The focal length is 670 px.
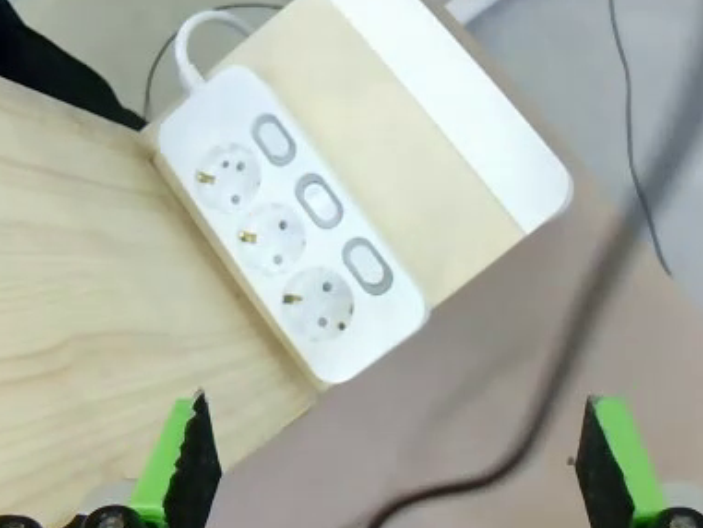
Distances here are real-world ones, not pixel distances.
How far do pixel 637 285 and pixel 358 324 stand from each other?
18.8 cm

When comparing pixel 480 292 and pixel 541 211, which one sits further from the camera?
pixel 480 292

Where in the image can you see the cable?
(615, 250)

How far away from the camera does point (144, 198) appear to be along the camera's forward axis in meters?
0.350

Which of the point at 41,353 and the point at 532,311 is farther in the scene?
the point at 532,311

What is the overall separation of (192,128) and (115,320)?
0.155 m

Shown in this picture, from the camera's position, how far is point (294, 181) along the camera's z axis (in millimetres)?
347

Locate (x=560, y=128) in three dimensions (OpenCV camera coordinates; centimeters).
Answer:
(41.3, -26.6, 125.8)

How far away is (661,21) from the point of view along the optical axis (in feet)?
3.999

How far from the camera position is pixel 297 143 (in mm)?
348

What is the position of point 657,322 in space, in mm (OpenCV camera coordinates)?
(194, 39, 394)

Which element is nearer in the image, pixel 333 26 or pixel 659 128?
pixel 333 26

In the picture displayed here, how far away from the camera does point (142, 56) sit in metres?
1.478

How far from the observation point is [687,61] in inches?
47.43

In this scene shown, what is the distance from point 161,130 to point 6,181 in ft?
0.476

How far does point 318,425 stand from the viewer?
43.3cm

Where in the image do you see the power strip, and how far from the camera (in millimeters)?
[294, 231], 346 millimeters

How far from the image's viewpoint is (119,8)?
4.925 feet

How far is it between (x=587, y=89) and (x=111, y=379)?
48.64 inches
